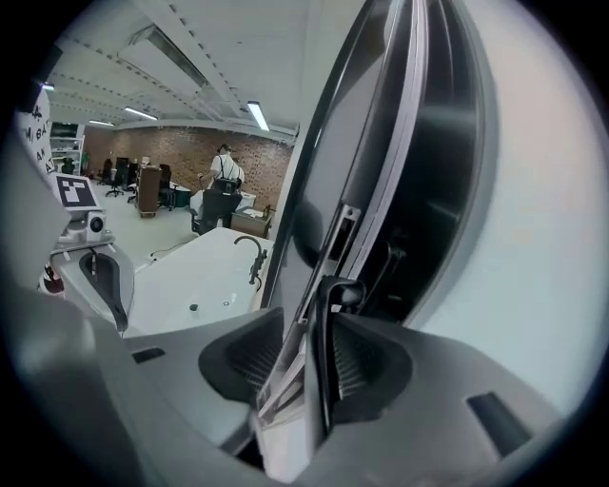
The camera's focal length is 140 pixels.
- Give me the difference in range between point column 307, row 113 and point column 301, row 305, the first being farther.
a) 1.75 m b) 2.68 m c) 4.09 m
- a
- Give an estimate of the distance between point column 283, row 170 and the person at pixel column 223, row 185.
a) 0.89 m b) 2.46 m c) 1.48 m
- b
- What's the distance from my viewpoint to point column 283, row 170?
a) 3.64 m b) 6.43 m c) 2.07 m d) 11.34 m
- a
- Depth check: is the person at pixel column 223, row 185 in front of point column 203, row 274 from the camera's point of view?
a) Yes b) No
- b
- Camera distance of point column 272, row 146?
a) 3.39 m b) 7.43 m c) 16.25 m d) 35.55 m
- a
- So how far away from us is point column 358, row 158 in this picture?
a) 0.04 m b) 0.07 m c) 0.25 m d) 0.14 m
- d
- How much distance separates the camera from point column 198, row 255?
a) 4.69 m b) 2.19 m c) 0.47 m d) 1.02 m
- d
